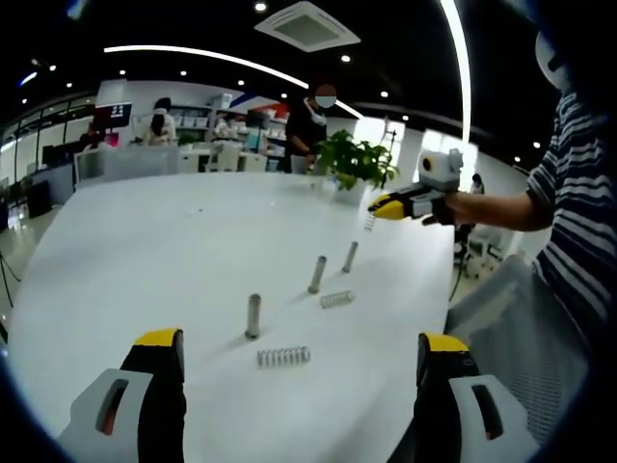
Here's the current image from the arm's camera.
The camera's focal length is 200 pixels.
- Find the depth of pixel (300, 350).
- About 19.6 centimeters.
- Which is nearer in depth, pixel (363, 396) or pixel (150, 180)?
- Pixel (363, 396).
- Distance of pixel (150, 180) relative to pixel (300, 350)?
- About 98.1 centimeters.
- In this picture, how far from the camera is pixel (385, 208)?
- About 30.3 centimeters.
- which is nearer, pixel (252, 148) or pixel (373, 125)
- Pixel (252, 148).
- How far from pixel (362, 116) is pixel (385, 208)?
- About 599.7 centimeters.
